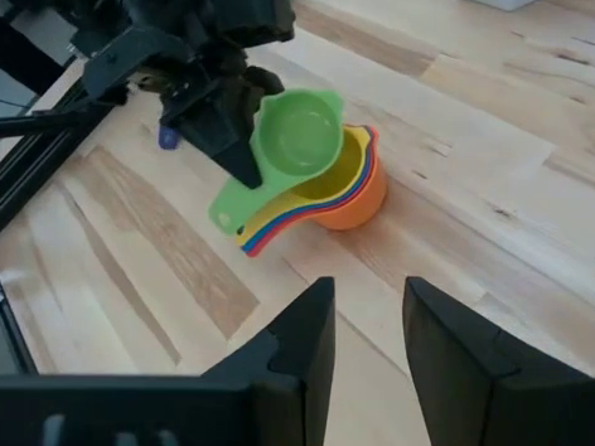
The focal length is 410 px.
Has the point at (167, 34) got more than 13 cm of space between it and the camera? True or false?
True
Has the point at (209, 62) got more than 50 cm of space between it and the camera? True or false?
False
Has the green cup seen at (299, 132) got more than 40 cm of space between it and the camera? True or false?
False
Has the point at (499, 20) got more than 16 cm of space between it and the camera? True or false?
True
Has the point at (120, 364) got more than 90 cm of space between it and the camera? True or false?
False
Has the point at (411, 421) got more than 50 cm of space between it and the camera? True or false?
False
